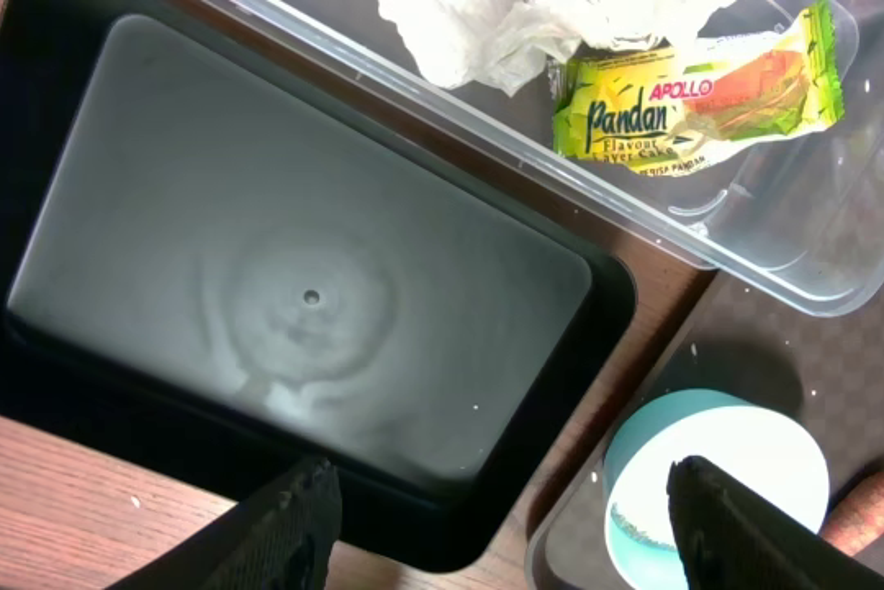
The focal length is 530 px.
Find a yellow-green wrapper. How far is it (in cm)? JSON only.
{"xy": [649, 117], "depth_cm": 24.7}
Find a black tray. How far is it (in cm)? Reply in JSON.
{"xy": [48, 385], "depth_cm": 25.1}
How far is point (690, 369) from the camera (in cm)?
30.1
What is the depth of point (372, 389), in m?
0.284
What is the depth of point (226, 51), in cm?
23.3
